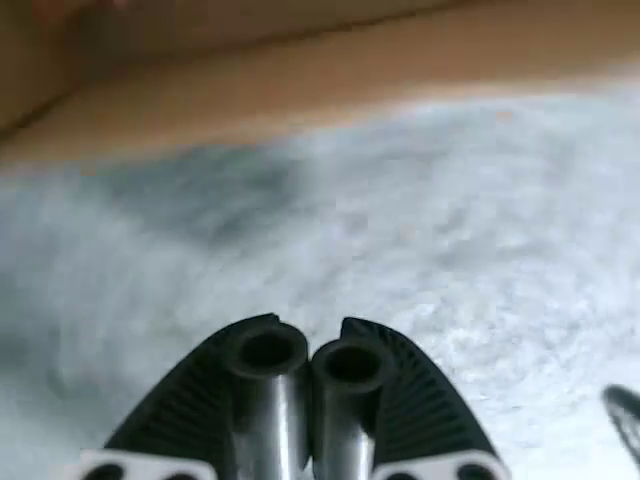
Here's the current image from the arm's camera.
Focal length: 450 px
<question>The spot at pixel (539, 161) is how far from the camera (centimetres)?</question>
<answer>13.0 cm or so.</answer>
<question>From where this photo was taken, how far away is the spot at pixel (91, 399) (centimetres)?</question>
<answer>Roughly 19.7 cm from the viewpoint.</answer>
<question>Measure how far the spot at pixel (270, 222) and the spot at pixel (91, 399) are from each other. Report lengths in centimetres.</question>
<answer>approx 12.5 cm</answer>
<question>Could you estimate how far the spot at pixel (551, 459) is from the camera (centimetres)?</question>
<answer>Around 21.3 cm.</answer>
